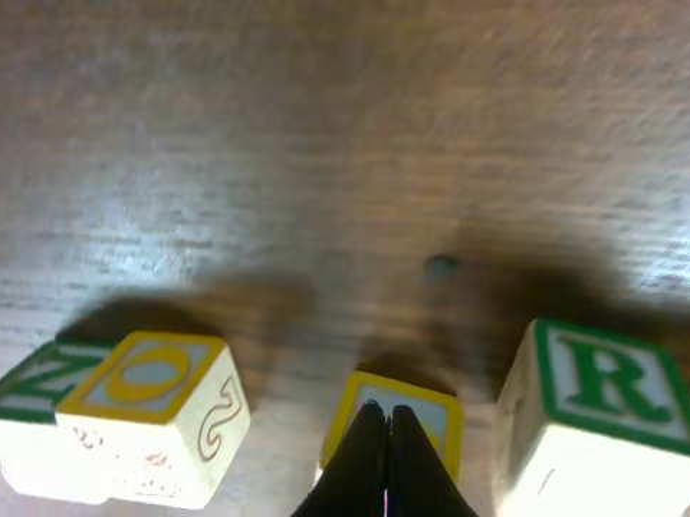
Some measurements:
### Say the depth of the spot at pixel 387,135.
8.8 cm

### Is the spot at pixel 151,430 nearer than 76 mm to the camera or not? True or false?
false

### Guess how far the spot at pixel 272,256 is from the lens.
10.9 cm

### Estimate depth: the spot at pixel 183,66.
9.2 cm

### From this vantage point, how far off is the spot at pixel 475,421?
11.9 cm

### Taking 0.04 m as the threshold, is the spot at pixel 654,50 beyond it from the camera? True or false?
true

